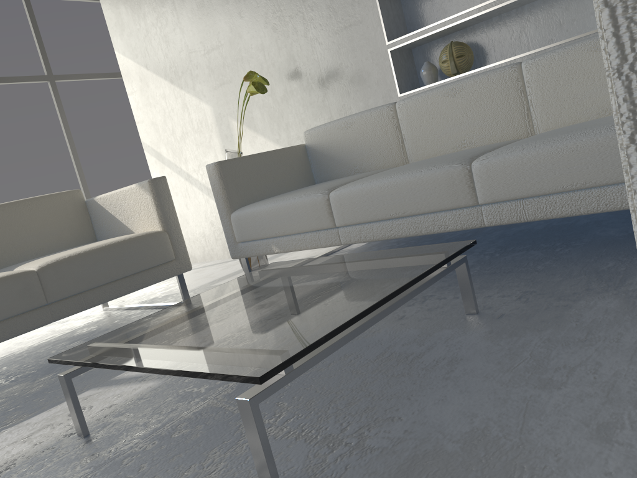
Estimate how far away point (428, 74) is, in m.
2.64
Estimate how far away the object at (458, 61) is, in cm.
256.2
